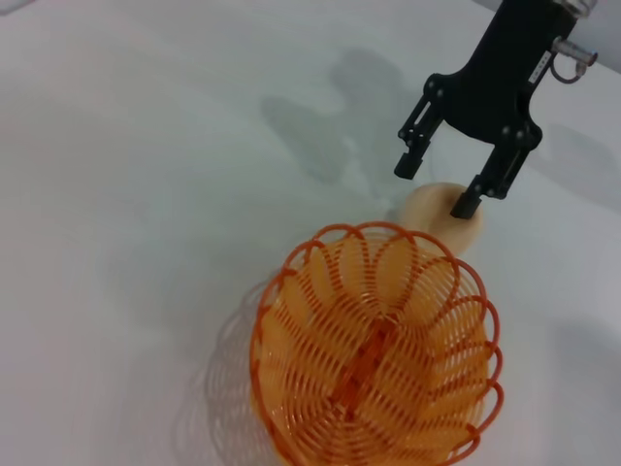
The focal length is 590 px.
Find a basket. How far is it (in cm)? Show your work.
Pixel: (372, 349)
Edge pixels: (251, 344), (497, 344)
Size in pixels = 497 - 251 = 246 px
Actual size ~ 13.8 cm
Distance = focal length * actual size / size in pixels = 590 * 13.8 / 246 = 33.1 cm
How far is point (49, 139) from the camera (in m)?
0.407
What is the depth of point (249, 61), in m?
0.548
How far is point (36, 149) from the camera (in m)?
0.398
